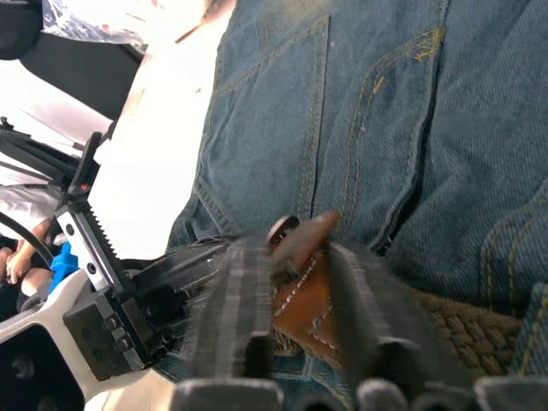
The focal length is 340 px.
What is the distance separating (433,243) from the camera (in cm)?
13.2

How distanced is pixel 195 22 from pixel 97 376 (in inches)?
17.17

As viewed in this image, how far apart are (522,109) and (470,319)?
87 millimetres

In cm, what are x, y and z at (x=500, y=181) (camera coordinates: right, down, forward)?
(8.5, -0.9, 12.6)

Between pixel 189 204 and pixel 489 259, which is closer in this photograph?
pixel 489 259

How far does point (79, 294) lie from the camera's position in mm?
153

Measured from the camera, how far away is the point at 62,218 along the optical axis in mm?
141

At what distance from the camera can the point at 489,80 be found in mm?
142

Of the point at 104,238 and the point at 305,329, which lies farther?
the point at 104,238

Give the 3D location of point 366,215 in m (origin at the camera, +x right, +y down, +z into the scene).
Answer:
(0.044, 0.005, 0.161)

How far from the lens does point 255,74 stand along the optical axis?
0.997ft

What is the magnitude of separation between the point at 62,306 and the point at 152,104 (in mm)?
450

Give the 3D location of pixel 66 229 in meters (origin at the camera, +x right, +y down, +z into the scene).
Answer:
(-0.089, 0.010, 0.142)

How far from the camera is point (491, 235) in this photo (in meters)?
0.12

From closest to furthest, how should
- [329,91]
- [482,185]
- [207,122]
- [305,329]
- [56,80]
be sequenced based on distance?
[305,329]
[482,185]
[329,91]
[207,122]
[56,80]

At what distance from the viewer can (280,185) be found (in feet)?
0.73

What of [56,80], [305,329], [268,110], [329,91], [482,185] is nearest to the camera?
[305,329]

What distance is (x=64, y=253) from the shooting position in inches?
6.69

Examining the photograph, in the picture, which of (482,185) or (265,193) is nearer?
(482,185)

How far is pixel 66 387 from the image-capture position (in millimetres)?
133

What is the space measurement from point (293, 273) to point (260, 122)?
0.19 metres

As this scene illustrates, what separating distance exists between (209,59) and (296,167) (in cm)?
26.9

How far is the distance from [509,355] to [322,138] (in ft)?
0.48
